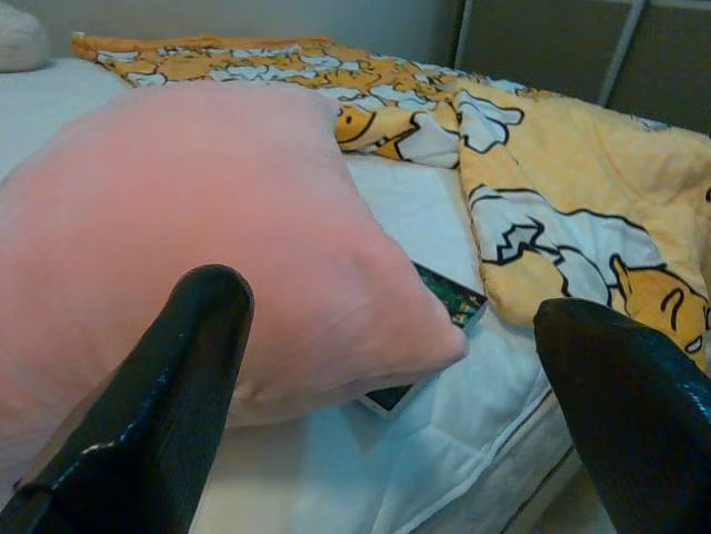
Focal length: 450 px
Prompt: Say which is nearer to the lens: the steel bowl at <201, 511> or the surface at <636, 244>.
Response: I don't see any steel bowl in this image.

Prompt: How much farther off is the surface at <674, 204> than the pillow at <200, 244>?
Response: 37.1 cm

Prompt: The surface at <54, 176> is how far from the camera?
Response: 25.0 cm

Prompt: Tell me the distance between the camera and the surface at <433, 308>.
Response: 21.9 cm

